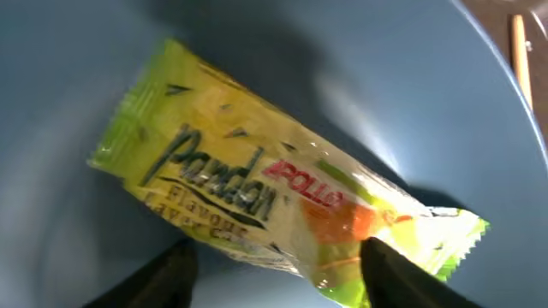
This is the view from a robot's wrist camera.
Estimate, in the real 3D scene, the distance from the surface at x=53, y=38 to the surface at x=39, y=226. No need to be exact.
6 cm
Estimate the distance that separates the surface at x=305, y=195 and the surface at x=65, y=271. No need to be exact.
8 cm
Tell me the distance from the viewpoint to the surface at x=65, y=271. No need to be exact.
9 cm
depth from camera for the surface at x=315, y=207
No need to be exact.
9 cm
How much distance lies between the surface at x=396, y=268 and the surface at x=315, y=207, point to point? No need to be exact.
3 cm
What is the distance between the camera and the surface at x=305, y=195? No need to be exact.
9 cm
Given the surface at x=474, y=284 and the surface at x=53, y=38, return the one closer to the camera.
the surface at x=53, y=38
